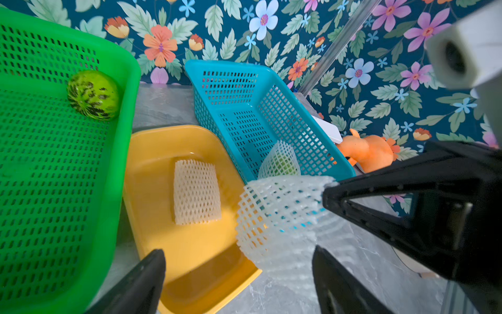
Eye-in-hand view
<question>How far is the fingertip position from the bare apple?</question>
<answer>Measured at the fingertips, my distance to the bare apple is 31.9 cm.</answer>
